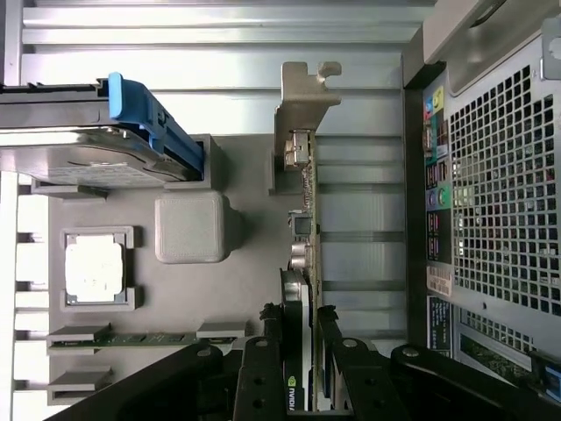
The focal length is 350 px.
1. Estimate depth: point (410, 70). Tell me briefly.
Looks like 10.1 inches.
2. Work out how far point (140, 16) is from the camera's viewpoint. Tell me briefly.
Somewhere near 11.5 inches.
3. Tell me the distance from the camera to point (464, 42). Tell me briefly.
About 8.7 inches from the camera.
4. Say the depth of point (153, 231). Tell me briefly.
Maybe 11.1 inches.
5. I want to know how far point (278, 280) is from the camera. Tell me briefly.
Around 11.0 inches.
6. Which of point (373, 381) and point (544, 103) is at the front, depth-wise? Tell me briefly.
Point (373, 381), I think.
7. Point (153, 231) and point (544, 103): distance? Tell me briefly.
Straight line: 10.3 inches.
